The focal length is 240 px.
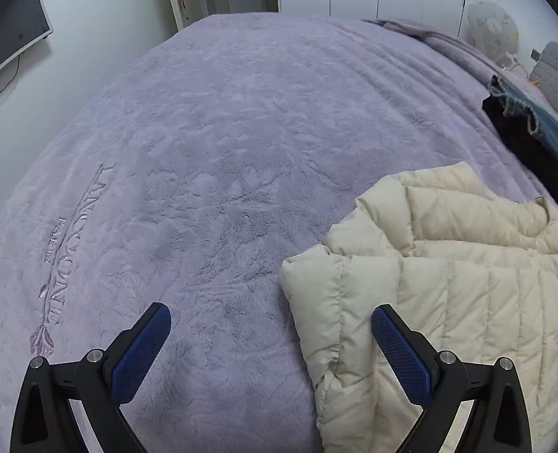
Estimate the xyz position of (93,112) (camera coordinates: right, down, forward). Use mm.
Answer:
(-392, -251, 355)

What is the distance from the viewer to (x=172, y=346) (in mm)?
140

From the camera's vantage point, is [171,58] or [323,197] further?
[171,58]

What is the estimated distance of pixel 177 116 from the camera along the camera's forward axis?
29.5 cm

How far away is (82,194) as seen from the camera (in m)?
0.23

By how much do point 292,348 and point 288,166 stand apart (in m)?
0.16

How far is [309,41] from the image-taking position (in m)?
0.49

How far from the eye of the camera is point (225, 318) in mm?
152

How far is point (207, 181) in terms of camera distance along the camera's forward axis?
0.722 ft

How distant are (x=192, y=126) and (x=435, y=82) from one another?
0.50 meters

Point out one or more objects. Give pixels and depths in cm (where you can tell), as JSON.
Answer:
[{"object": "bedspread", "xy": [208, 144], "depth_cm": 25.2}, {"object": "fan", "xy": [491, 26]}, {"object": "jacket", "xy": [443, 281], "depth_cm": 12.8}]

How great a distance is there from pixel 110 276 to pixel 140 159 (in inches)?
5.87

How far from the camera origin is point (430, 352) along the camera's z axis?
66 mm

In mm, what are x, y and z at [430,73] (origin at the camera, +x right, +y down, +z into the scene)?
(360, -361, 395)

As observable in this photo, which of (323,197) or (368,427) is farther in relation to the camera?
(323,197)

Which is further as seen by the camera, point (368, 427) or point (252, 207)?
point (252, 207)

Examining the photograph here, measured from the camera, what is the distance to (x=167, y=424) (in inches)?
4.26

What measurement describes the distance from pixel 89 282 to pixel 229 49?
1.934 feet
